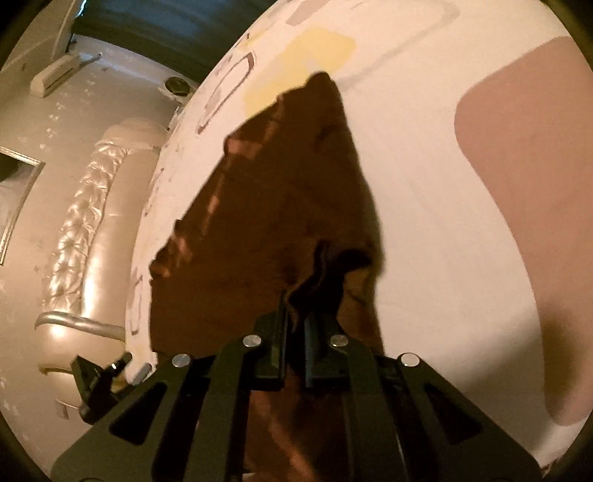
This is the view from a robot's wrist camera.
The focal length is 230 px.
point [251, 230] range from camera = 186mm.
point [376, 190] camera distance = 114mm.
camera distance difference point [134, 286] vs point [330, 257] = 610mm.
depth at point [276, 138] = 187mm.
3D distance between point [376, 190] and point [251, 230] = 109mm.
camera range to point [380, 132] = 120mm.
